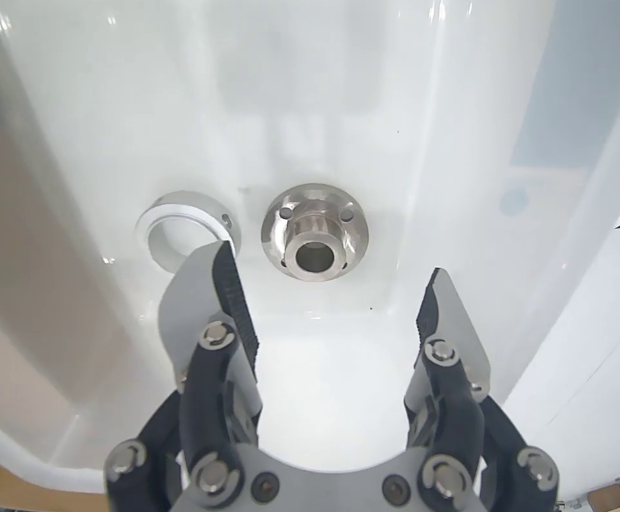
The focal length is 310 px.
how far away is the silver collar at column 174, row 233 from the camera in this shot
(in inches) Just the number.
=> 6.6
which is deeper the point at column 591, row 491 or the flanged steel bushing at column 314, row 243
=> point at column 591, row 491
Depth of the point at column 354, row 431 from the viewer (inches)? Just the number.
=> 12.0
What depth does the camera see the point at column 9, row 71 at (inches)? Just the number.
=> 4.9
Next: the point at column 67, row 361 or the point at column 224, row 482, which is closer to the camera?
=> point at column 224, row 482
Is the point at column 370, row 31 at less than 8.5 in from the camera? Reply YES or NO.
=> YES.
